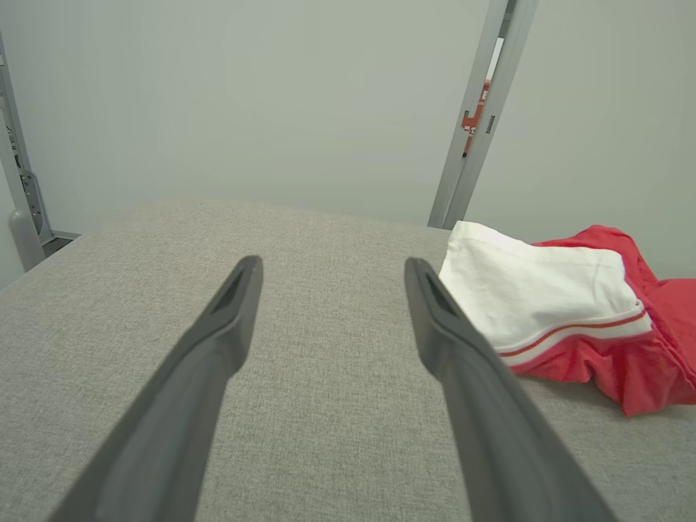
Question: how far away is point <301, 502> from the camera in this shot
(a) 3 centimetres
(b) 10 centimetres
(c) 19 centimetres
(d) 5 centimetres
Answer: c

Question: What depth would a depth sensor at the camera report for point <615, 367>?
(a) 25 centimetres
(b) 40 centimetres
Answer: a

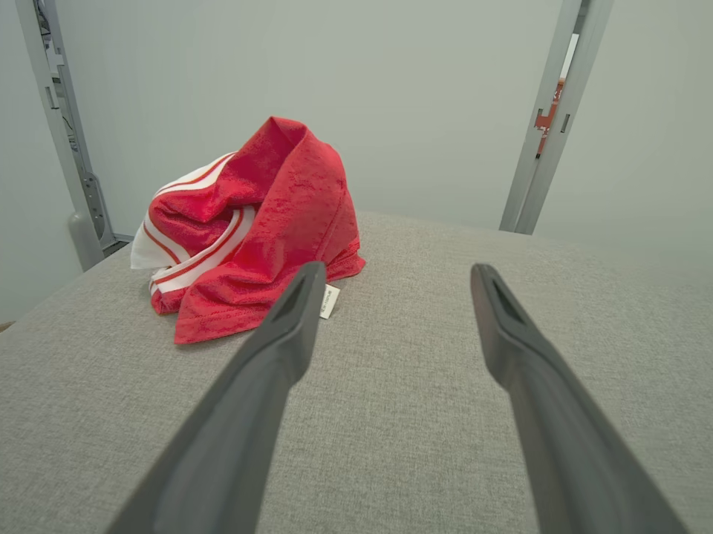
Question: how far away is point <627, 124> from the camera in this shot
(a) 133 centimetres
(b) 30 centimetres
(c) 63 centimetres
(d) 14 centimetres
Answer: c

Question: What depth would a depth sensor at the camera report for point <125, 487>?
(a) 12 centimetres
(b) 19 centimetres
(c) 30 centimetres
Answer: b

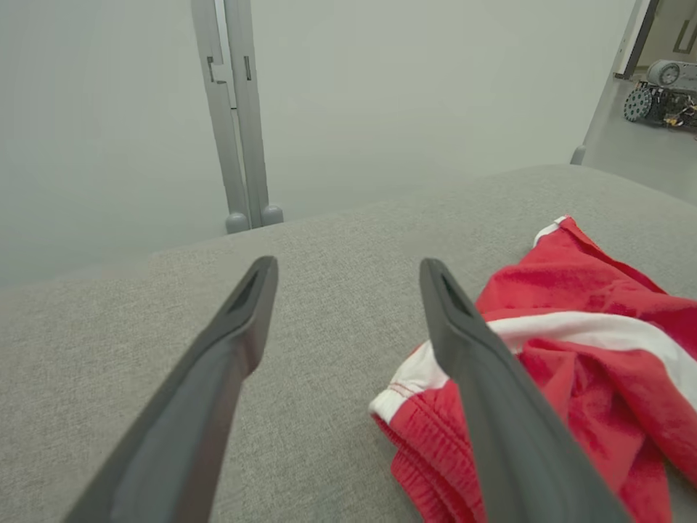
Question: how far away is point <234, 62> from the camera in this shot
(a) 52 centimetres
(b) 99 centimetres
(c) 187 centimetres
(d) 27 centimetres
Answer: a

Question: What depth would a depth sensor at the camera report for point <63, 423>?
(a) 19 centimetres
(b) 9 centimetres
(c) 38 centimetres
Answer: a

